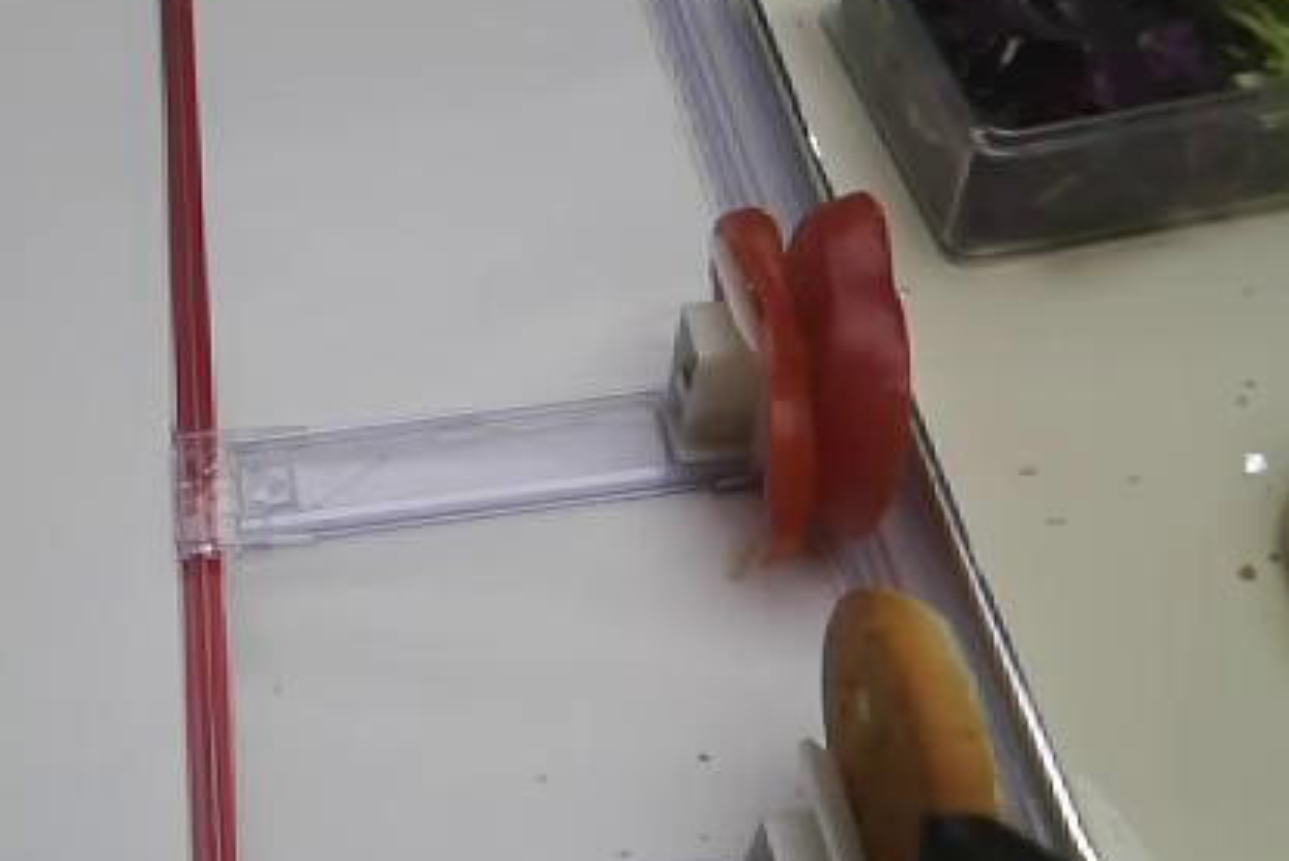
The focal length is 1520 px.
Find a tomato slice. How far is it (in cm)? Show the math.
Pixel: (750, 262)
Endpoints: (741, 209), (806, 545)
Apparent size = √((806 − 741)² + (545 − 209)²) = 342 px
True size ≈ 8.4 cm
Depth = focal length × true size ÷ apparent size = 1520 × 8.4 ÷ 342 = 37.3 cm
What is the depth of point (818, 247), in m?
0.363
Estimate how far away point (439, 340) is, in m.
0.433
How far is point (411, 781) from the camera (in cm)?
35.7
